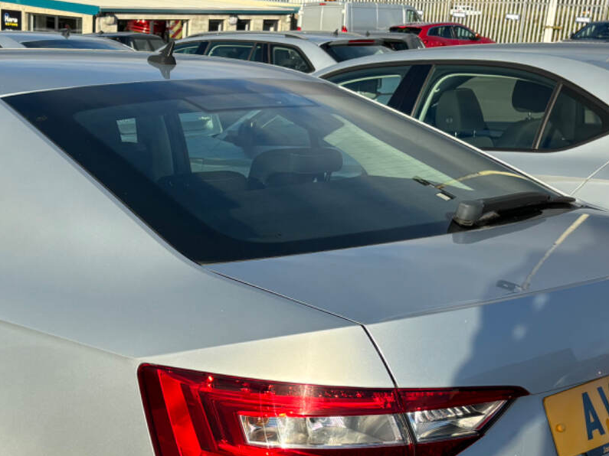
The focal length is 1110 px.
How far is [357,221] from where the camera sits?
2.54 metres

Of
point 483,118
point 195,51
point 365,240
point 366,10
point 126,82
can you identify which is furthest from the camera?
point 366,10

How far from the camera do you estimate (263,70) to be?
354cm

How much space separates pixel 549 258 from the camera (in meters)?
2.38

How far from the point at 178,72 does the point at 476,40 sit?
3285 centimetres

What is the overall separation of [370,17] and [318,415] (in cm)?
3640

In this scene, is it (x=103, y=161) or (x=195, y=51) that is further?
(x=195, y=51)

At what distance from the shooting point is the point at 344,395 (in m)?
1.89

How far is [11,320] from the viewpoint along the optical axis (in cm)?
225

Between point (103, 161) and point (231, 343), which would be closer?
point (231, 343)

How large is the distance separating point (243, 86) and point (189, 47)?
11668 millimetres

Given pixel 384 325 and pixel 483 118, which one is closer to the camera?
pixel 384 325

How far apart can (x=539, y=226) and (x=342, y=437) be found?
0.97 m

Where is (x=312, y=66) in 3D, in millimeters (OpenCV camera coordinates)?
(66, -1734, 12056)

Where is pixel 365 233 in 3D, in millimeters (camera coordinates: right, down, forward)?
(131, 13, 2464)

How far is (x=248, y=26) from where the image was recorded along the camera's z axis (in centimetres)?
5777

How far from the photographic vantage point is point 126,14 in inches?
1785

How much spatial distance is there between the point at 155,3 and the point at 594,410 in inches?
1903

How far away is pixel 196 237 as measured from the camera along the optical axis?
89.9 inches

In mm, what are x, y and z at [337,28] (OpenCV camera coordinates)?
(1065, -6804, 38576)

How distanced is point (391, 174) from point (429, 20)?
41.7 metres

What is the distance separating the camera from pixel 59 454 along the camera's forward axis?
6.84ft

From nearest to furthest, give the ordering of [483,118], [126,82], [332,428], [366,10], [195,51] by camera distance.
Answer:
[332,428] < [126,82] < [483,118] < [195,51] < [366,10]
